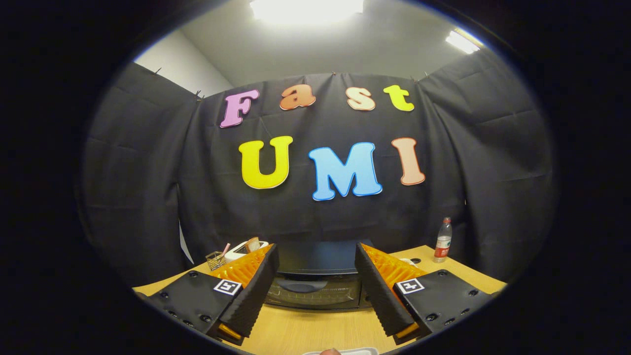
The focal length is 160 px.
Looking at this photo, is point 272,151 or point 438,259 farther from where the picture was taken? Answer in JSON.
=> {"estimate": "point 272,151"}
Which is further off, the plastic bottle @ 443,240 or the toaster oven @ 316,284? Answer in JSON.
=> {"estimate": "plastic bottle"}
From the camera, how far is point 350,94, in cm? Answer in JSON.
=> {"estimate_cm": 88}
How far from the camera would you say point 257,101 is, in cm? Answer in JSON.
=> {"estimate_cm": 90}
Quick one: depth of point 317,225, in cm? Answer in JSON.
=> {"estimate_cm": 76}
Measure how far point 257,101 and the plastic bottle @ 443,240 are from each other. Give it in cm. Answer in JSON.
=> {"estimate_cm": 132}
